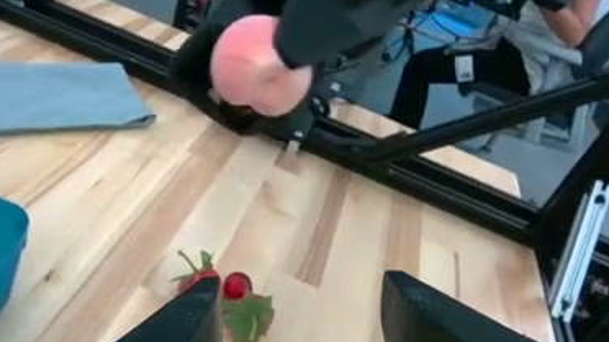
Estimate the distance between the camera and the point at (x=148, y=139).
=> Roughly 544 millimetres.
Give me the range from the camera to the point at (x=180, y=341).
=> Roughly 72 millimetres.
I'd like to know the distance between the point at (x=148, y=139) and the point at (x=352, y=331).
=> Roughly 284 millimetres.
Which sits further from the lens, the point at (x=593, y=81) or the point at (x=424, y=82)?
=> The point at (x=424, y=82).
